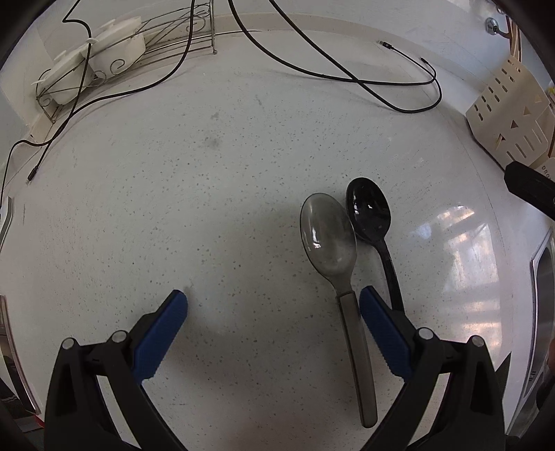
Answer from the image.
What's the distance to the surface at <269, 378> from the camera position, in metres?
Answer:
0.103
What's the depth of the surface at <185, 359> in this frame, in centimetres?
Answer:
10.3
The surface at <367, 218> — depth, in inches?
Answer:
4.9
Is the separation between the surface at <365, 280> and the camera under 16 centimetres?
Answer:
Yep.
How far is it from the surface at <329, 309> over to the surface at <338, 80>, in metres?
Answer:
0.232
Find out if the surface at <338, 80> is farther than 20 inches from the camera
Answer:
Nope.
